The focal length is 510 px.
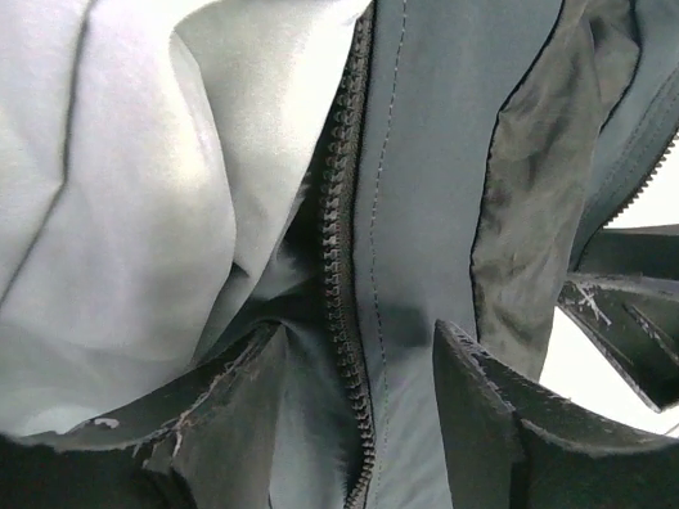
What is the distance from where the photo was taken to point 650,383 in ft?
0.736

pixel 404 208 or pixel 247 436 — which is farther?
pixel 404 208

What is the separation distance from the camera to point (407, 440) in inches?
6.70

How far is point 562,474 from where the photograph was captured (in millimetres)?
49

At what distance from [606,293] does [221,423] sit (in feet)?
0.649

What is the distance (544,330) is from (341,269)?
0.134m

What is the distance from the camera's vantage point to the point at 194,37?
0.306 ft

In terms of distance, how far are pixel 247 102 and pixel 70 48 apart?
3.0 cm

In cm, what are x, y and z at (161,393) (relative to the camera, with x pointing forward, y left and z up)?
(9.0, 3.2, -2.5)

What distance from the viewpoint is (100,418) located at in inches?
3.04

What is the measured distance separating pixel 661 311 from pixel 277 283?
7.28 inches

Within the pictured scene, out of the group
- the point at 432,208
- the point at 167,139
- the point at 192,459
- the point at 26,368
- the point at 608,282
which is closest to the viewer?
the point at 192,459

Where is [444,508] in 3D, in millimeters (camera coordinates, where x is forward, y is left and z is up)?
(206, -44, -107)

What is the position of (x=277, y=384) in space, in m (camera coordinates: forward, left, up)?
(0.129, 0.016, -0.034)

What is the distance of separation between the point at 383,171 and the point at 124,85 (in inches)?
2.28

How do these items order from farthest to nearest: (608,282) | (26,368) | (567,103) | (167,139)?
(608,282)
(567,103)
(26,368)
(167,139)

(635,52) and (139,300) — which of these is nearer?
(139,300)

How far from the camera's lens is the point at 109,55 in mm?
85

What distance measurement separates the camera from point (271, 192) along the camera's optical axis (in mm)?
104

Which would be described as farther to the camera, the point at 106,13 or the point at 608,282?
the point at 608,282

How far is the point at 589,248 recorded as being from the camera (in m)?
0.260

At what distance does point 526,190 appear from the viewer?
0.164 meters

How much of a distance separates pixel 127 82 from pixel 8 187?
0.031m
